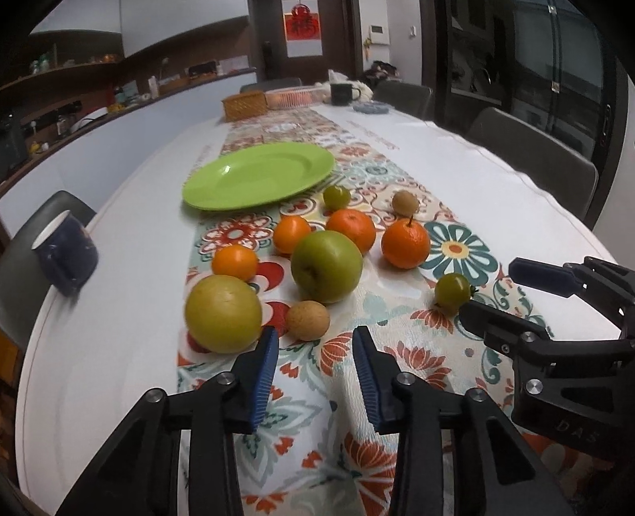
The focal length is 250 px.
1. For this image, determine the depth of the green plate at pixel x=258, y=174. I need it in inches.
13.6 inches.
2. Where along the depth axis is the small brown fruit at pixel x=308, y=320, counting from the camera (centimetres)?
14.5 centimetres.
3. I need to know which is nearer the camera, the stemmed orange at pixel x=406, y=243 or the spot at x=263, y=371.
The spot at x=263, y=371.
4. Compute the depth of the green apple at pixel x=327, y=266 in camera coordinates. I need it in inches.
5.9 inches.
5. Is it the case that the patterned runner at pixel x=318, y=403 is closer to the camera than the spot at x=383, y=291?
Yes.
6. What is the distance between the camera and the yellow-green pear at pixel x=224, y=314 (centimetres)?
12.8 centimetres.
